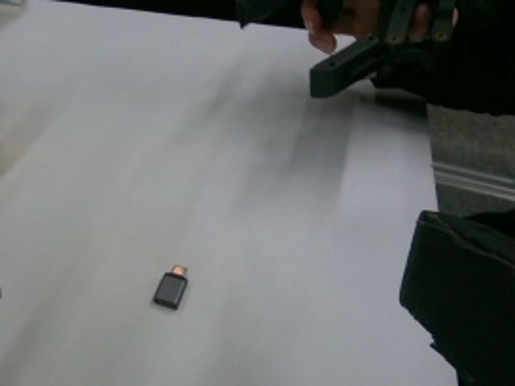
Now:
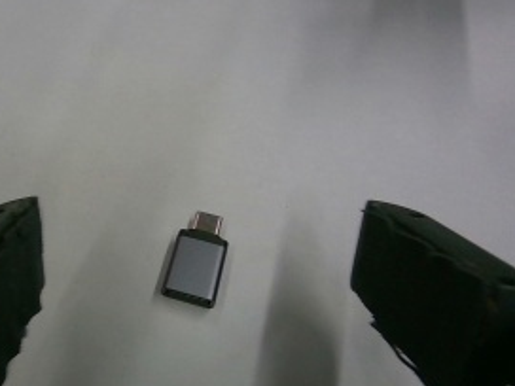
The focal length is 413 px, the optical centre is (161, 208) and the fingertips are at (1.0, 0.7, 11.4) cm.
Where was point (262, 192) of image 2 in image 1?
[210, 256]
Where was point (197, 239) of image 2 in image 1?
[173, 277]
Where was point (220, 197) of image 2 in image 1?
[188, 259]
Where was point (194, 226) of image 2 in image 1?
[173, 271]
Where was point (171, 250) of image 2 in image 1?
[160, 282]
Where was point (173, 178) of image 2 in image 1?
[165, 249]
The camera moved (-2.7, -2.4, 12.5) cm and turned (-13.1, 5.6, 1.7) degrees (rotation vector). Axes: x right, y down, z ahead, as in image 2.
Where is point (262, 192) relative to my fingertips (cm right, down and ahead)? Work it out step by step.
In image 1: (210, 256)
Lens distortion: small
With the camera's turn undone = (210, 256) rotated by (13.1, -5.6, -1.7) degrees = (169, 160)
Disparity in x = 169 - 262 = -93 px
Pixels from centre = 169 - 161 = 8 px
Depth = (focal length * move right - pixels from centre * move ahead) / disparity = (413 * (-2.7) - 8 * 12.5) / (-93) = (-1115.1 - 100) / (-93) = -1215.1 / (-93) = 13.1 cm
Right of the camera = (x - centre x) * depth / focal length = (262 - 161) * 13.1 / 413 = 3.2 cm
Down from the camera = (y - centre y) * depth / focal length = (192 - 208) * 13.1 / 413 = -0.5 cm
Offset = (right, down, depth) - fingertips = (3.2, -0.5, 13.1) - (1.0, 0.7, 11.4) = (2.2, -1.2, 1.7) cm
Would closing now pinch that exact spot? no
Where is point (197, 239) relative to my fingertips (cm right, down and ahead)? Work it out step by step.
In image 1: (173, 277)
Lens distortion: small
With the camera's turn undone = (173, 277) rotated by (13.1, -5.6, -1.7) degrees = (133, 182)
Disparity in x = 133 - 197 = -64 px
Pixels from centre = 133 - 161 = -28 px
Depth = (focal length * move right - pixels from centre * move ahead) / disparity = (413 * (-2.7) - (-28) * 12.5) / (-64) = (-1115.1 - (-350)) / (-64) = -765.1 / (-64) = 12.0 cm
Right of the camera = (x - centre x) * depth / focal length = (197 - 161) * 12.0 / 413 = 1.0 cm
Down from the camera = (y - centre y) * depth / focal length = (239 - 208) * 12.0 / 413 = 0.9 cm
Offset = (right, down, depth) - fingertips = (1.0, 0.9, 12.0) - (1.0, 0.7, 11.4) = (0.0, 0.2, 0.6) cm
Would closing now pinch that exact spot? maybe
